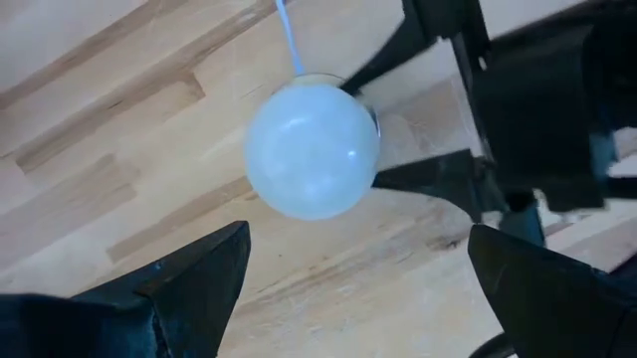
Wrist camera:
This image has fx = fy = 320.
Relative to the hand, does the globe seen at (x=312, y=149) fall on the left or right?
My answer: left.

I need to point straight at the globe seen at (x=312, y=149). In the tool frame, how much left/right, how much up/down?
Move 1.4 cm left and 2.2 cm up.

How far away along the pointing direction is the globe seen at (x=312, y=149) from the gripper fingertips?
Approximately 3.3 cm.

